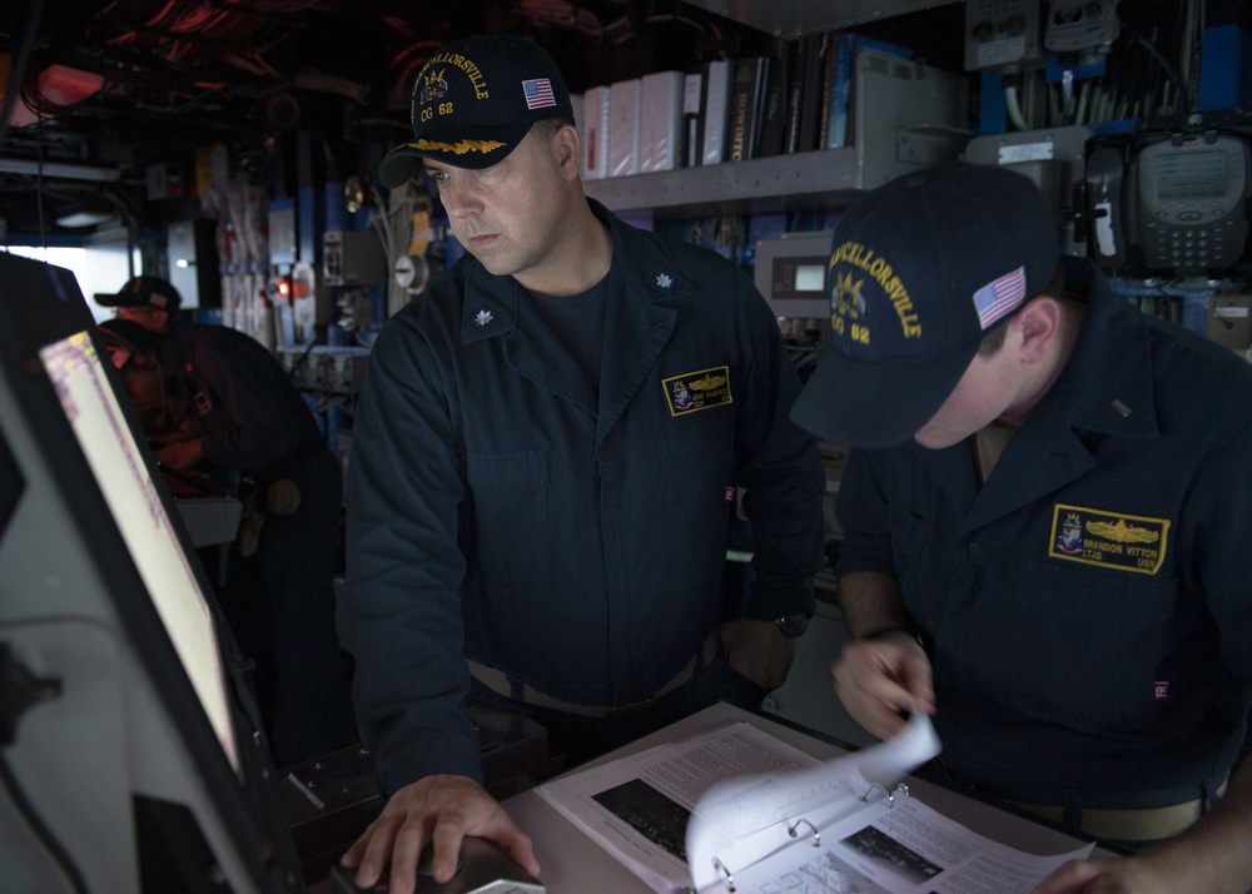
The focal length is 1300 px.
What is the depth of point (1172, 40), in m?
2.27
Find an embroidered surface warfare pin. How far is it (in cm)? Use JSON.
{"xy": [1108, 539], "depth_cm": 114.5}
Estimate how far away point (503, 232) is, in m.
1.44
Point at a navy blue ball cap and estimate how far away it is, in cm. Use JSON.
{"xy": [922, 296], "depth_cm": 104.7}
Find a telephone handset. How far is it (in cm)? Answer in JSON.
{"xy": [1107, 205], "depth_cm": 217.1}
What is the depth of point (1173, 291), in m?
2.26
